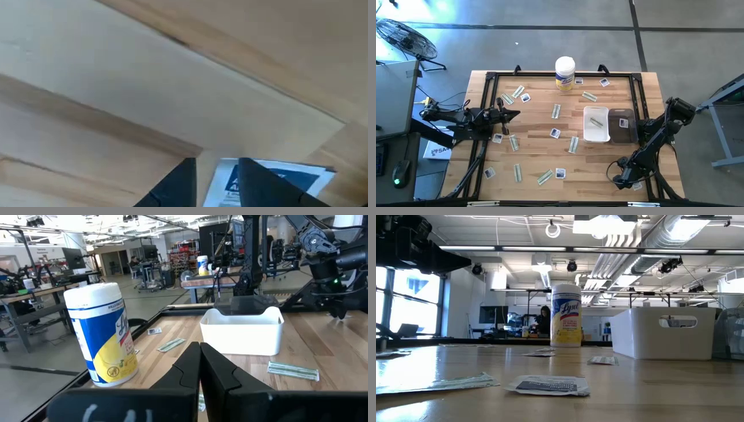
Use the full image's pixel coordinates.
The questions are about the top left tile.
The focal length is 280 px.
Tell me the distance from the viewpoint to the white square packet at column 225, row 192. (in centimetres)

13.4 centimetres.

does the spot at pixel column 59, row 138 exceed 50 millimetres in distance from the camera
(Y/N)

Y.

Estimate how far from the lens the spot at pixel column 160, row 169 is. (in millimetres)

126 millimetres.

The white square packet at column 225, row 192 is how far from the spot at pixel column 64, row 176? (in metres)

0.079 metres.

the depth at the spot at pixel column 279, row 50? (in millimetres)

80 millimetres.

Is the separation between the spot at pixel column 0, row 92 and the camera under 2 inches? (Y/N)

N.

